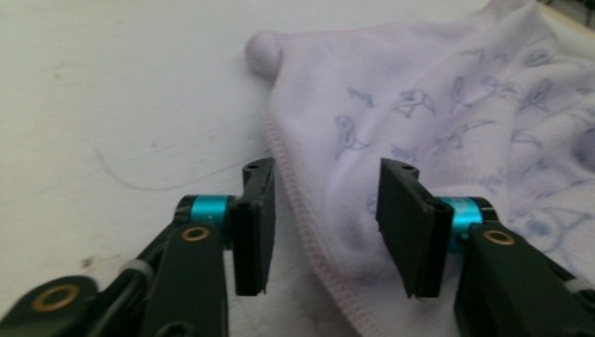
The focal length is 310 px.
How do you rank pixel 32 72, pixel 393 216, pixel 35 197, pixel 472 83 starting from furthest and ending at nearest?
pixel 472 83
pixel 32 72
pixel 35 197
pixel 393 216

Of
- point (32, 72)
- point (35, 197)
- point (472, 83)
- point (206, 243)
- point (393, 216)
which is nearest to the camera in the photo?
point (206, 243)

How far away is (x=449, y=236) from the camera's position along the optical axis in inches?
2.75

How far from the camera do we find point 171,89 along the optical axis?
17.2cm

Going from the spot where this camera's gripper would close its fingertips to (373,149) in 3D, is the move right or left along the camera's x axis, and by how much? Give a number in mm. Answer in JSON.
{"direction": "right", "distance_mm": 25}

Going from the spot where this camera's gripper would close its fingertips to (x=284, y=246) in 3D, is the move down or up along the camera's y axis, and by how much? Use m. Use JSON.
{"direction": "down", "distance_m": 0.026}

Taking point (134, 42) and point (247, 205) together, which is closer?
point (247, 205)

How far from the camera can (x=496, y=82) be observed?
0.195m

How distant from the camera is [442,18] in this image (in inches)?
11.51

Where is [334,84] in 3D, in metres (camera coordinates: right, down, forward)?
(0.019, -0.042, 0.154)

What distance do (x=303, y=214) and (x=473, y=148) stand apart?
0.284ft

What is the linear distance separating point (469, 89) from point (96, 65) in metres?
0.222

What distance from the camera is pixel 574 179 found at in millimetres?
163

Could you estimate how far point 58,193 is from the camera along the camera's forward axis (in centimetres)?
12.5

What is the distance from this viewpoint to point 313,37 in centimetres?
17.3

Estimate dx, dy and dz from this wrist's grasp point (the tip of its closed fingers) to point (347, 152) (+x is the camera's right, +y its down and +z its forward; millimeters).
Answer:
(12, -14, 18)

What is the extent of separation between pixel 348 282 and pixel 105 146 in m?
0.125

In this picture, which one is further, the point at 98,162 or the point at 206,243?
the point at 98,162

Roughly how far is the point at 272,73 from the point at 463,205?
0.136m

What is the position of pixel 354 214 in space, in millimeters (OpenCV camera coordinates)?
(19, 16, 104)

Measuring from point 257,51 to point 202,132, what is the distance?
61mm

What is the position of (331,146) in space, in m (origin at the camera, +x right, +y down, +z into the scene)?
(0.014, -0.009, 0.126)

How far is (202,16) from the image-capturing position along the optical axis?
8.74 inches

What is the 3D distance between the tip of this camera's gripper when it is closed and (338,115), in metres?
0.043

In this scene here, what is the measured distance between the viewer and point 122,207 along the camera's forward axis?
127 millimetres

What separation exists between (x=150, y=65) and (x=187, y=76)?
2.3 cm
